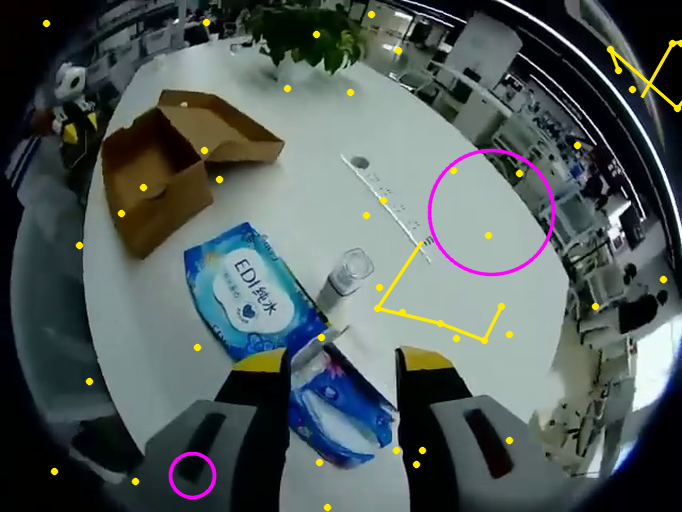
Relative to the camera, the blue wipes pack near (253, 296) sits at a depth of 23.9 cm.
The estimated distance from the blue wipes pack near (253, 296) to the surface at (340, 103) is 60.3 cm.
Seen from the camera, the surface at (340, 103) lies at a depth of 56.8 cm.
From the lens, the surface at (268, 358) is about 9.5 cm away.
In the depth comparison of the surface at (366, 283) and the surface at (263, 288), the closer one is the surface at (263, 288).
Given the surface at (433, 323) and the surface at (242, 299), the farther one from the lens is the surface at (433, 323).
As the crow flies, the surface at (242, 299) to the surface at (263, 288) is 2.8 cm.
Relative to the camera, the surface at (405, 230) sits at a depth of 39.2 cm.
